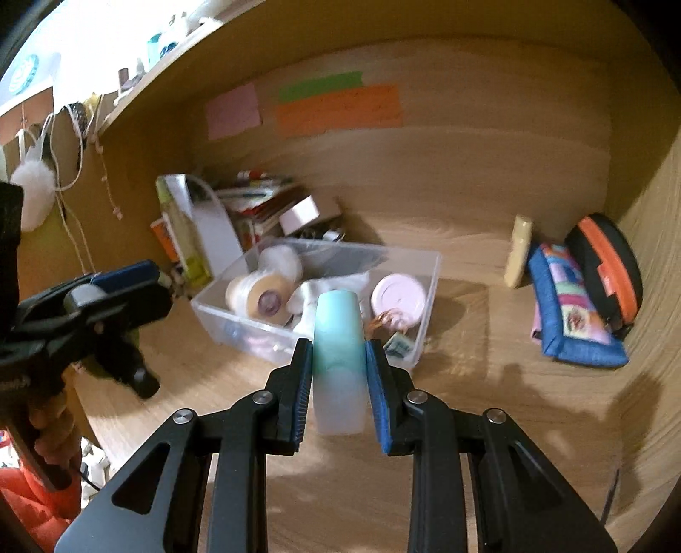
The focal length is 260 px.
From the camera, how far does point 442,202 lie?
34.7 cm

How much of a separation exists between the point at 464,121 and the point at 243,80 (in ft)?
1.200

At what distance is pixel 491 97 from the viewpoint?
0.225 m

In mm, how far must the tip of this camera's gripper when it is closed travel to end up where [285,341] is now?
114

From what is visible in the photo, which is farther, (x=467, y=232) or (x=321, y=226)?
(x=321, y=226)

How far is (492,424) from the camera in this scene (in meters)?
0.060

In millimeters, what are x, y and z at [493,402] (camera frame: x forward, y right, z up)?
(199, 149, -113)

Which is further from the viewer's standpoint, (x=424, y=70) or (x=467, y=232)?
(x=467, y=232)

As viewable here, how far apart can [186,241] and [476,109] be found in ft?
1.653

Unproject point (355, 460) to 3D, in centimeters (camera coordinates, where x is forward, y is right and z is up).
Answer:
(18.5, 1.6, -15.0)

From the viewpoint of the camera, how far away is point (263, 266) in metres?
0.367

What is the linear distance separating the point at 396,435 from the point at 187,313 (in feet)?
1.388

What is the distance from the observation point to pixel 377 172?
36.3 cm

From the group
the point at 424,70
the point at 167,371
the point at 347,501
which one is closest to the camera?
the point at 347,501

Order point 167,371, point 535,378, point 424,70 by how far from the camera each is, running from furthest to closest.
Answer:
point 167,371
point 424,70
point 535,378

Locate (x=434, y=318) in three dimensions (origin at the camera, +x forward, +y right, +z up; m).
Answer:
(0.305, 0.121, -0.043)

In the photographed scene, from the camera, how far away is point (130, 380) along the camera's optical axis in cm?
8.4

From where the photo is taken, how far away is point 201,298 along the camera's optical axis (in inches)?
11.30

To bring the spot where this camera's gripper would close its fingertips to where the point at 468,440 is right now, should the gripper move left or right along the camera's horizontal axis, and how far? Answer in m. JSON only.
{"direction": "right", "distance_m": 0.038}

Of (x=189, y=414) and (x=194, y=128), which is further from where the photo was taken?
(x=194, y=128)

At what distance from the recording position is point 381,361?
0.100 m

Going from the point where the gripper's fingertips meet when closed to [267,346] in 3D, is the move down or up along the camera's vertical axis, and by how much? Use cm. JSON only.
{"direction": "down", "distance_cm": 3.0}

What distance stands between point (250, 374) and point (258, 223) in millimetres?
223

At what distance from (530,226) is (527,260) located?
5.6 cm

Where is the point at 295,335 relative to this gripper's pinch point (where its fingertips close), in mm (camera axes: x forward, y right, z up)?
(88, -36, -7)

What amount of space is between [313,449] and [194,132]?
0.608 meters

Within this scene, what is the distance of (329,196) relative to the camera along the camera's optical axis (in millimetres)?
408
